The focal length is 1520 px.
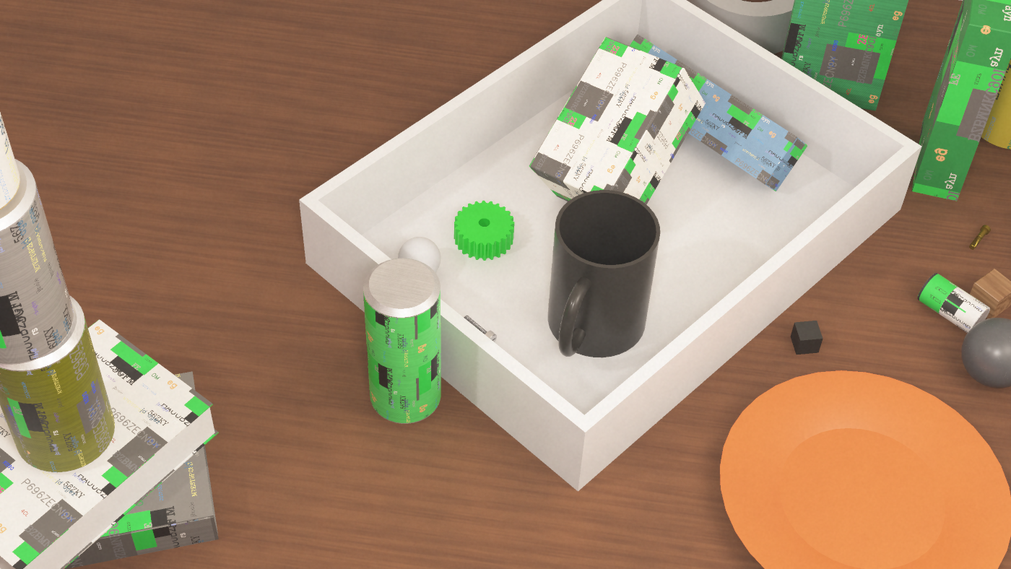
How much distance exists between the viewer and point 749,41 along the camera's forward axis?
1.30 meters

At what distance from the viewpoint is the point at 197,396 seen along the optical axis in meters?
1.06

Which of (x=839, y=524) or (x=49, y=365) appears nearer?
(x=49, y=365)

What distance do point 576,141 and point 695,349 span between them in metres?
0.21

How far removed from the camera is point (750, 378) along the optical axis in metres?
1.17

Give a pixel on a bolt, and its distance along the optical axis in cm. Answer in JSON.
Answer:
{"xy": [980, 236], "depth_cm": 126.1}

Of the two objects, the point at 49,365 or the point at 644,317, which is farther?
the point at 644,317

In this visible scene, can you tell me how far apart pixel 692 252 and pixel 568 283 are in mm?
164

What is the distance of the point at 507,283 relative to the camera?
1.22 meters

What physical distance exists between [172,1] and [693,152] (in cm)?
51.1

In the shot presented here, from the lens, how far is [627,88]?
1.21 m

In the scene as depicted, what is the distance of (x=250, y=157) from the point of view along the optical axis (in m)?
1.30

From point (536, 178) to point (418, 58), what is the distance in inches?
7.30

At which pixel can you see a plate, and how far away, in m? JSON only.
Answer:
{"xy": [863, 479], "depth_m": 1.106}

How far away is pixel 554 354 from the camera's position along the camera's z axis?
3.845ft

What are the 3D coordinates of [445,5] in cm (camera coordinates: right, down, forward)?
(-5.7, -26.4, 143.8)

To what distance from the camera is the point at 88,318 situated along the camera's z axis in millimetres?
1184

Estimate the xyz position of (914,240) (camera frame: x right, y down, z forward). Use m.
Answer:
(0.340, -0.037, 1.264)
